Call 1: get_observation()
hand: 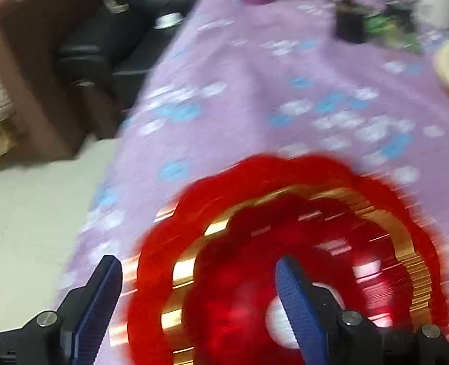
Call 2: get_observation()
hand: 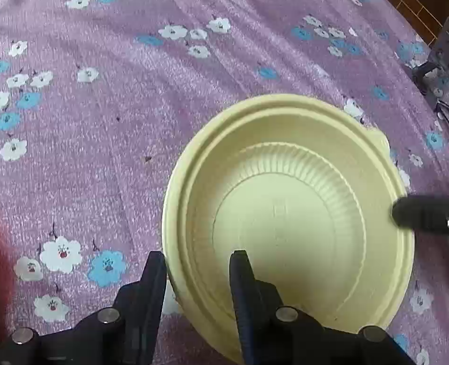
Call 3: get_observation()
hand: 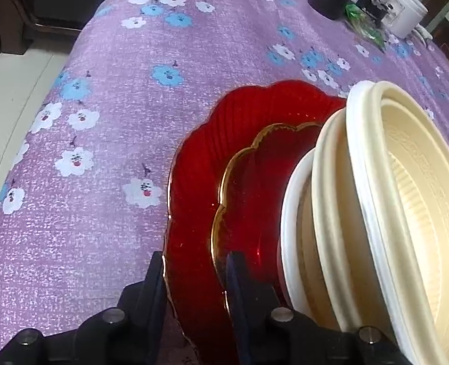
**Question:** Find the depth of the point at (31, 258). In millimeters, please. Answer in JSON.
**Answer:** {"result_mm": 114}

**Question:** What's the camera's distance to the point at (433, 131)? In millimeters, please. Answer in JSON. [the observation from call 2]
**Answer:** {"result_mm": 273}

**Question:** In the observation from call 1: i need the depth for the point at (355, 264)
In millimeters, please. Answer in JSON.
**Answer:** {"result_mm": 179}

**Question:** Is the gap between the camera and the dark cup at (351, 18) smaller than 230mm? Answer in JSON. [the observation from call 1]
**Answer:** {"result": false}

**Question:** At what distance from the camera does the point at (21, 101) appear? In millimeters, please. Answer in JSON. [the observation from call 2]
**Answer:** {"result_mm": 182}

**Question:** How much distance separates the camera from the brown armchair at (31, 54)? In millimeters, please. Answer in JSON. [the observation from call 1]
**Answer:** {"result_mm": 923}

